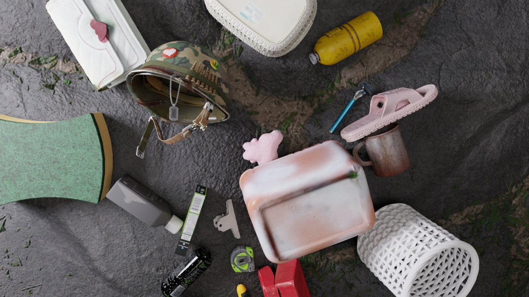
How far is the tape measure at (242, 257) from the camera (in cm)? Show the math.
Edge pixels: (242, 245), (242, 272)
Real size: about 6.7 cm
Size in the image = 272 - 245 = 27 px
Focal length: about 380 px
Distance from the camera = focal length * real size / size in the image = 380 * 6.7 / 27 = 94.3 cm
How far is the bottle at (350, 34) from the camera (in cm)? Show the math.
Edge pixels: (310, 59), (380, 22)
Real size: about 18.2 cm
Size in the image = sqrt((380 - 310)^2 + (59 - 22)^2) = 79 px
Distance from the camera = focal length * real size / size in the image = 380 * 18.2 / 79 = 87.5 cm
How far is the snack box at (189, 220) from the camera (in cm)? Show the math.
Edge pixels: (202, 186), (179, 255)
Real size: about 17.0 cm
Size in the image = sqrt((202 - 179)^2 + (255 - 186)^2) = 73 px
Distance from the camera = focal length * real size / size in the image = 380 * 17.0 / 73 = 88.5 cm
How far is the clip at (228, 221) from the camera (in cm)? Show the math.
Edge pixels: (228, 199), (238, 238)
Real size: about 9.9 cm
Size in the image = sqrt((238 - 228)^2 + (238 - 199)^2) = 40 px
Distance from the camera = focal length * real size / size in the image = 380 * 9.9 / 40 = 94.0 cm
